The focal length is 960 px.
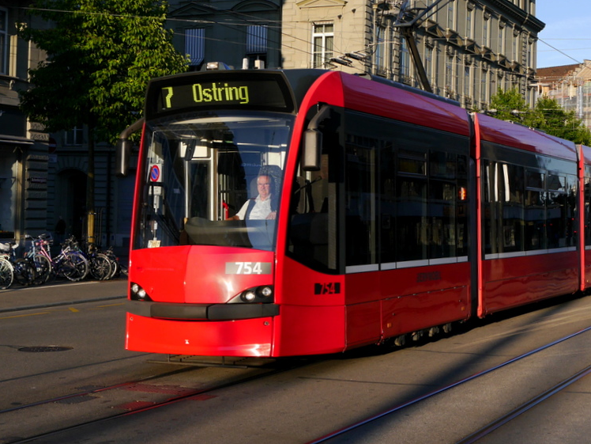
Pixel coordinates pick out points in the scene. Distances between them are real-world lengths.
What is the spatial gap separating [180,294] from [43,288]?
1355 centimetres

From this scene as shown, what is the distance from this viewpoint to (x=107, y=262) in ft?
81.1

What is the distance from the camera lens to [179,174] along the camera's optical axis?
31.4ft

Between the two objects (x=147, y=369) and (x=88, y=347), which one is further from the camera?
(x=88, y=347)

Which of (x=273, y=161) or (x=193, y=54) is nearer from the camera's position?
(x=273, y=161)

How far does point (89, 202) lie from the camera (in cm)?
2525

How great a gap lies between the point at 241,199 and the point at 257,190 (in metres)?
0.18

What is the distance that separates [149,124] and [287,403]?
134 inches

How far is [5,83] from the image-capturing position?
27.9 m

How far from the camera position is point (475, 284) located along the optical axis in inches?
523

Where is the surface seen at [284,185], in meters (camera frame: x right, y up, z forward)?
(-0.11, 0.34, 9.03)

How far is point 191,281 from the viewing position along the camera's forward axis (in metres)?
9.15

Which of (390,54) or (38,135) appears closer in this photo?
(38,135)

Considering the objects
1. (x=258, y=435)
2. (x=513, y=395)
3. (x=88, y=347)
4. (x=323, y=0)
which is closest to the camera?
(x=258, y=435)

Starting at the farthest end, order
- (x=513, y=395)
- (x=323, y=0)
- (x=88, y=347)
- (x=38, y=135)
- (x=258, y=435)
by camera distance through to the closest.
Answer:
(x=323, y=0), (x=38, y=135), (x=88, y=347), (x=513, y=395), (x=258, y=435)

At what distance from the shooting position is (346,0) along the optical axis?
1665 inches

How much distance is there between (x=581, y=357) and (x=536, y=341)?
1.50m

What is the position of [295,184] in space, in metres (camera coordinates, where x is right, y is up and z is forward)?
(0.00, 0.36, 9.08)

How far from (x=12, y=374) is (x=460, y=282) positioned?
18.9 feet

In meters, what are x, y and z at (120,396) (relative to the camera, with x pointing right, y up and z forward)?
(-1.53, -1.53, 8.63)

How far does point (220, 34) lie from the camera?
150ft

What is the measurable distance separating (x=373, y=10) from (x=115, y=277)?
846 inches

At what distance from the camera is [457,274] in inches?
496
